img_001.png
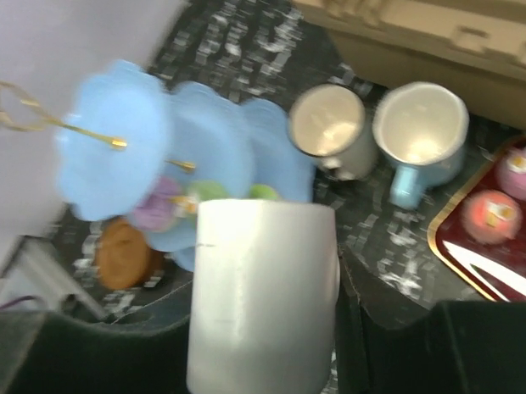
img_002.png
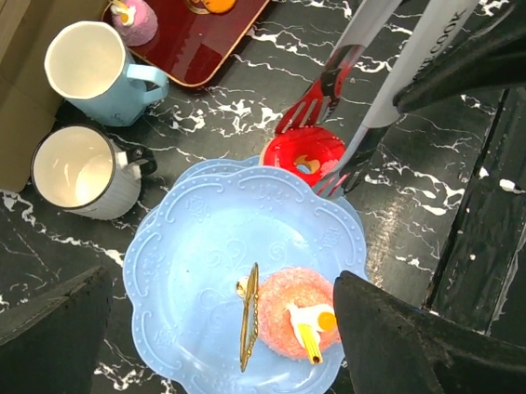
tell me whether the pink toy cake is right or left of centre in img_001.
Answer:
right
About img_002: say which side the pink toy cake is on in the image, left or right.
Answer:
left
